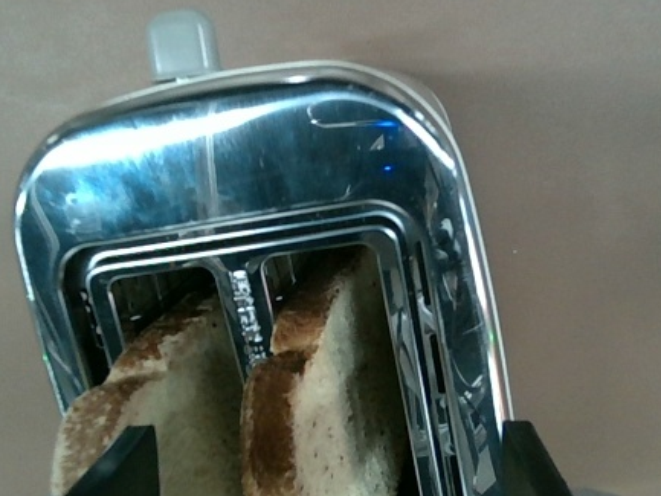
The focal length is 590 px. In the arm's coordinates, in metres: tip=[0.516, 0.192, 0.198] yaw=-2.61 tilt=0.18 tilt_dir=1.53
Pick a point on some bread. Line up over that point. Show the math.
Bread: at (322, 428)
Going straight down, the gripper lands at: (340, 406)
Error right in the picture ≈ -0.004 m
Error up in the picture ≈ -0.002 m
Picture right, in the arm's axes = (cos(yaw), sin(yaw)) = (cos(-2.61), sin(-2.61)) = (-0.862, -0.507)
Picture up, in the arm's axes = (-sin(yaw), cos(yaw)) = (0.507, -0.862)
Move = error right × picture right + error up × picture up = -0.004 × (-0.862, -0.507) + (-0.002) × (0.507, -0.862) = (0.002, 0.004) m
Target = tip + move = (0.516, 0.192) + (0.002, 0.004) = (0.518, 0.196) m
Distance to move = √(0.002² + 0.004²) = 0.004 m
Lined up before the move (within 0.02 m)? 0.004 < 0.02, so yes
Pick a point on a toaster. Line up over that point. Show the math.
Toaster: at (203, 182)
Going straight down, the gripper lands at: (340, 406)
Error right in the picture ≈ -0.041 m
Error up in the picture ≈ 0.067 m
Picture right, in the arm's axes = (cos(yaw), sin(yaw)) = (cos(-2.61), sin(-2.61)) = (-0.862, -0.507)
Picture up, in the arm's axes = (-sin(yaw), cos(yaw)) = (0.507, -0.862)
Move = error right × picture right + error up × picture up = -0.041 × (-0.862, -0.507) + 0.067 × (0.507, -0.862) = (0.069, -0.037) m
Target = tip + move = (0.516, 0.192) + (0.069, -0.037) = (0.585, 0.155) m
Distance to move = √(0.069² + (-0.037)²) = 0.078 m
Lined up before the move (within 0.02 m)? 0.078 ≥ 0.02, so no
